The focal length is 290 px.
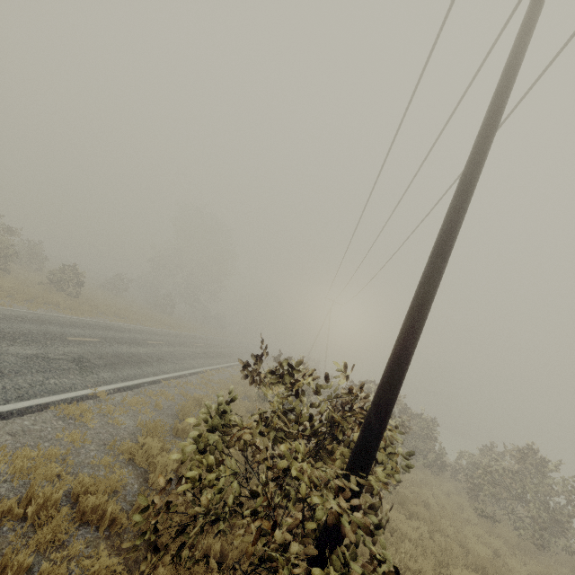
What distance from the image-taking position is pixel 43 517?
379cm

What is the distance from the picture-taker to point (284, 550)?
3010 mm

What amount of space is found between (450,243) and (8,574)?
6.39m

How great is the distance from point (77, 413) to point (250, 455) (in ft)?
15.7

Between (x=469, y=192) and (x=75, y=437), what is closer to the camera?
(x=469, y=192)

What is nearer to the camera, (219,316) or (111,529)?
(111,529)

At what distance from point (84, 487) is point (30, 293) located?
51.6 feet

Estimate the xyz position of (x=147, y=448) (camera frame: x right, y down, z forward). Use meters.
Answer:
(-3.12, 3.60, 6.42)

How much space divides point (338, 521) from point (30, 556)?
3.52 metres

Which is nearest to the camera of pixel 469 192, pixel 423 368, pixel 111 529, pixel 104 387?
pixel 469 192

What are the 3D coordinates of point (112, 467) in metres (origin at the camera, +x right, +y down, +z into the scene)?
(-3.44, 3.54, 5.66)

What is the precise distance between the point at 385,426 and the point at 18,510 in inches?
197

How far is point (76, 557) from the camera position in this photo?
376cm

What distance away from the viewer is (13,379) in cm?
683

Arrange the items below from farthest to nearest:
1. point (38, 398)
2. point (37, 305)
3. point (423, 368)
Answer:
point (423, 368), point (37, 305), point (38, 398)

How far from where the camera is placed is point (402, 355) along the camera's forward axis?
363 centimetres

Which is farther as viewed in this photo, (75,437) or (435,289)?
(75,437)

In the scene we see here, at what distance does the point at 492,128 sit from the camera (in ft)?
13.8

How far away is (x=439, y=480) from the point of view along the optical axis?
13820 millimetres

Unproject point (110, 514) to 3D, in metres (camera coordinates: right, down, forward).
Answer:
(-2.71, 3.46, 4.38)
